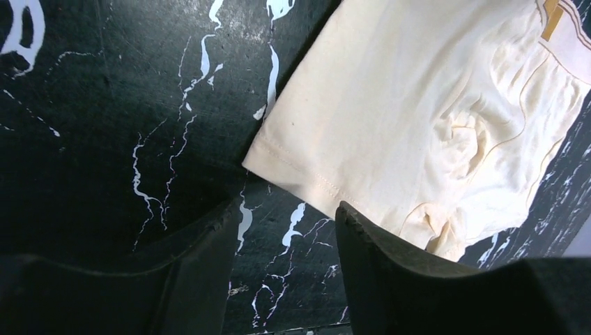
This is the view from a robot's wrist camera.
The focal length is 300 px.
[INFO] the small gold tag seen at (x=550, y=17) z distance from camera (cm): 21.5
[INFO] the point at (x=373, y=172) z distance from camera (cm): 19.2
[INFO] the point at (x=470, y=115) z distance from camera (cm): 22.3
